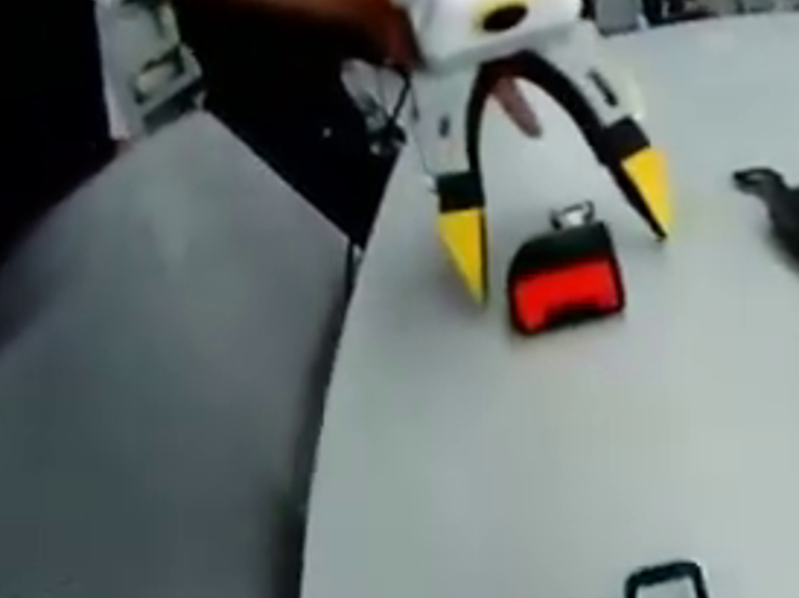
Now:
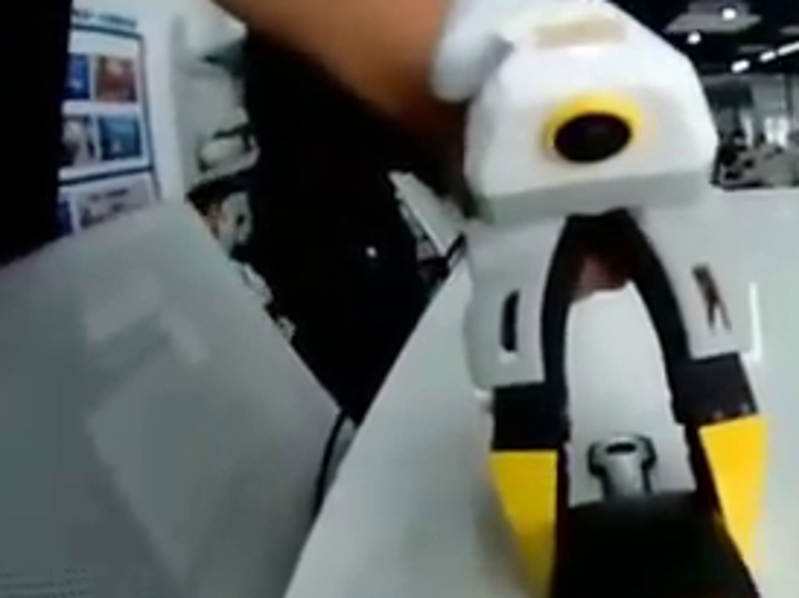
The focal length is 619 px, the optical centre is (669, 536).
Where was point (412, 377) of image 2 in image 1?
[395, 208]
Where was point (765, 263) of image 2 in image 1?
[683, 84]
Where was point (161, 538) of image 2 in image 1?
[240, 323]
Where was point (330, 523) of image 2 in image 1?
[356, 300]
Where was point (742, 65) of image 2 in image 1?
out of view
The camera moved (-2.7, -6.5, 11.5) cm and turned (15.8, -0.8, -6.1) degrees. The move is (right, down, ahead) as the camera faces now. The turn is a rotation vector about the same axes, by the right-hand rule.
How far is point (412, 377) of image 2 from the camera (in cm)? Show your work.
Match in image 1: (395, 208)
Lens distortion: too large to triangulate
Estimated depth ≈ 39.5 cm
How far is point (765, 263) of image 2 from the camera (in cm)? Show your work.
Match in image 1: (683, 84)
Lens distortion: too large to triangulate
Estimated depth ≈ 60.0 cm
